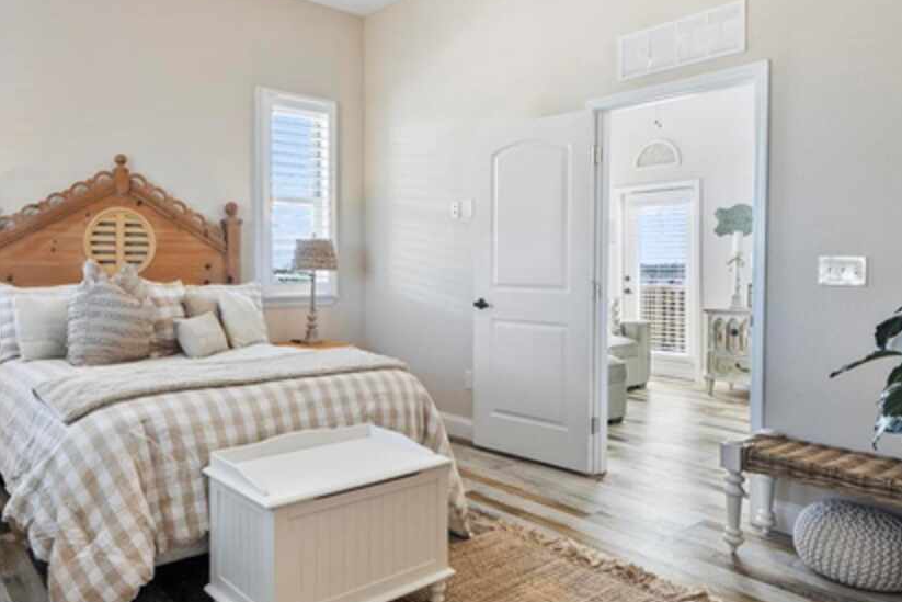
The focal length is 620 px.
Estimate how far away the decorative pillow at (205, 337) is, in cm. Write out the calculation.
Opposite edges: (176, 341), (224, 330)
Actual size ≈ 27.9 cm
Size in the image = √((224 − 176)² + (341 − 330)²) = 49 px
Distance = focal length × actual size / size in the image = 620 × 27.9 / 49 = 353.0 cm
